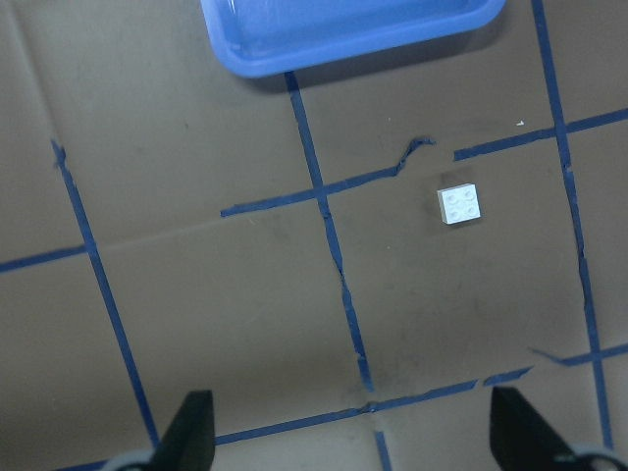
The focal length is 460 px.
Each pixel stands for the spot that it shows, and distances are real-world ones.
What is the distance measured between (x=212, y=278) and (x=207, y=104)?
0.172 m

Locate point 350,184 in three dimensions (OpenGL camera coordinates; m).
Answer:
(0.034, 0.050, -0.450)

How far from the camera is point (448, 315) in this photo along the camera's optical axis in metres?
0.469

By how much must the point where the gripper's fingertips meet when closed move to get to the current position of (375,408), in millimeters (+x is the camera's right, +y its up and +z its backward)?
(51, -127, -327)

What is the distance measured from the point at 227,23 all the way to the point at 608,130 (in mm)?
375

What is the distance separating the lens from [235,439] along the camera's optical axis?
1.625 ft

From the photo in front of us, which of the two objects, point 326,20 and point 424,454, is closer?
point 326,20

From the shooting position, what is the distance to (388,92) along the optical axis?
436mm

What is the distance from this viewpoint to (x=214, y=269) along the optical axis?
0.466 meters

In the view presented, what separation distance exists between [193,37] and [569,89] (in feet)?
1.181

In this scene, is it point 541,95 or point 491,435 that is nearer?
point 491,435

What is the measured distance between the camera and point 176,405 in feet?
1.610

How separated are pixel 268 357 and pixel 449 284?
7.98 inches

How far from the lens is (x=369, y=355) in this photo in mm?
478

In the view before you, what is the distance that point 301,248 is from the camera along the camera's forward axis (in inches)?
18.15

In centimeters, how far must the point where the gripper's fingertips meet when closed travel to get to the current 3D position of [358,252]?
30.5

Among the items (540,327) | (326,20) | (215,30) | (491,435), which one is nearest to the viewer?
(491,435)

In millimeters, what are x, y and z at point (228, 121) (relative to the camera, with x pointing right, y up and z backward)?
(-85, 111, -443)

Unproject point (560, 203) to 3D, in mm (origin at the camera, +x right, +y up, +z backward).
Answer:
(241, 32, -449)

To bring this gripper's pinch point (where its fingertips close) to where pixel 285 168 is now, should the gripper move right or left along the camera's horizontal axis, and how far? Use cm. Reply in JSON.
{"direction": "left", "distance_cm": 4.2}

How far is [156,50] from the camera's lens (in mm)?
434

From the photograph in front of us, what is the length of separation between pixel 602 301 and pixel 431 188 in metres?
0.213

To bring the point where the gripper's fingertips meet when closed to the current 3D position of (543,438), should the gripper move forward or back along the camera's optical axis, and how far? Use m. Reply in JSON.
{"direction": "back", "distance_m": 0.047}

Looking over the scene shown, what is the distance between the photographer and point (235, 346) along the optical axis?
1.571 ft

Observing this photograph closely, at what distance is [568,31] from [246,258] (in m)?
0.376

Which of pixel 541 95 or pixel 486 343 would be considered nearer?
pixel 541 95

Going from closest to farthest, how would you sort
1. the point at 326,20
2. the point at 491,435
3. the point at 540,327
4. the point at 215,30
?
the point at 491,435 → the point at 215,30 → the point at 326,20 → the point at 540,327
